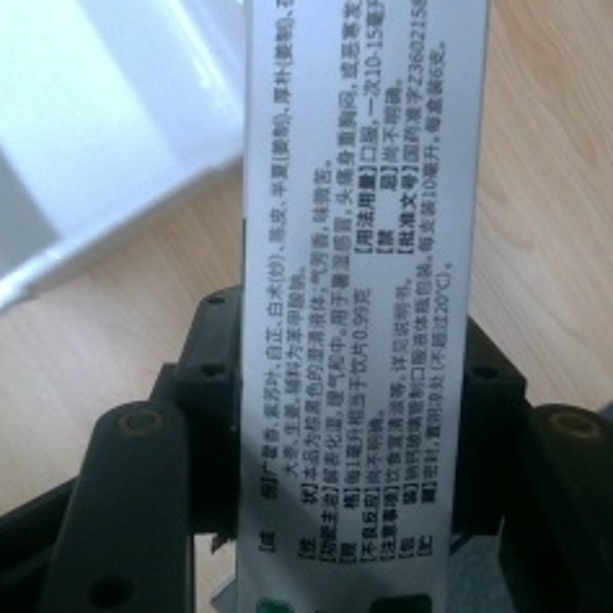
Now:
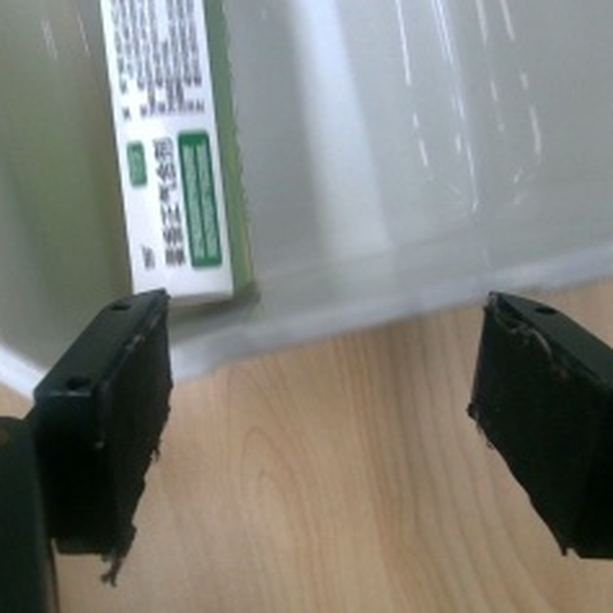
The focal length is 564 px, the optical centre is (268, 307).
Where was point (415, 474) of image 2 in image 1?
hidden
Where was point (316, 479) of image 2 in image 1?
hidden
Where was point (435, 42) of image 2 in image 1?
[178, 29]
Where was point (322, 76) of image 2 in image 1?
[100, 82]
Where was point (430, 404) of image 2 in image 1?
hidden
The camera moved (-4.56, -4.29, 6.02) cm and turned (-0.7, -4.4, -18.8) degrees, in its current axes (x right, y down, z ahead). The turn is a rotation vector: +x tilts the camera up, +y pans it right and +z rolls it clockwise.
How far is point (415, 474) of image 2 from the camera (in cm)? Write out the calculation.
Match in image 1: hidden, so can't triangulate
Estimated depth ≈ 26.0 cm
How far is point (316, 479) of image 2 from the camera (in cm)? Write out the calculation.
Match in image 1: hidden, so can't triangulate
Estimated depth ≈ 26.1 cm
